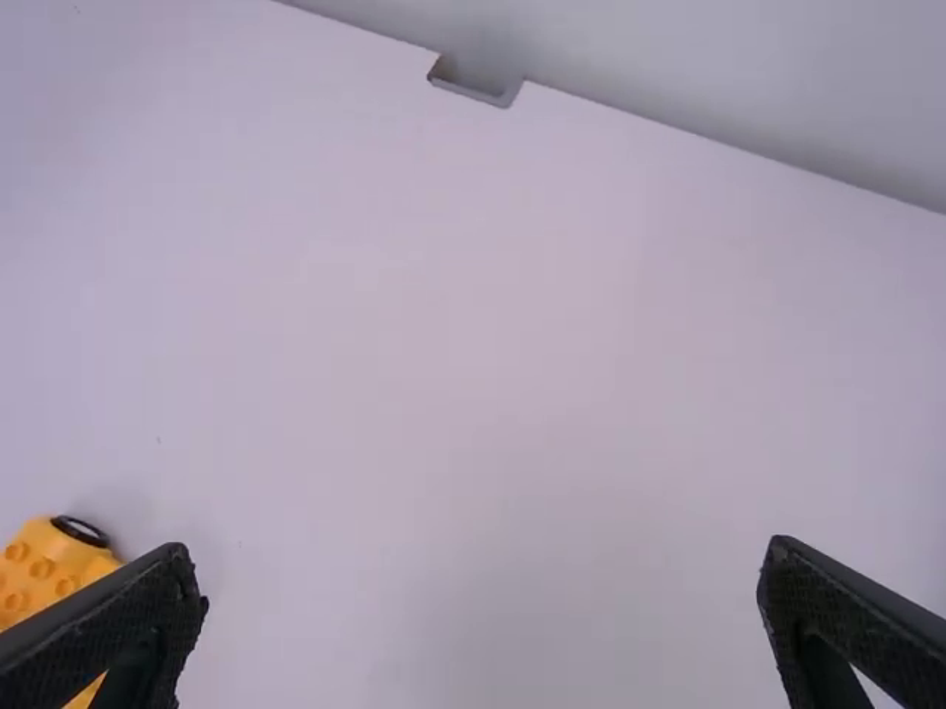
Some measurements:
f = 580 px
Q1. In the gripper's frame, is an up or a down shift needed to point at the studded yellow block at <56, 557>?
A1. down

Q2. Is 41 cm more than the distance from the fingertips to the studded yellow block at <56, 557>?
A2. yep

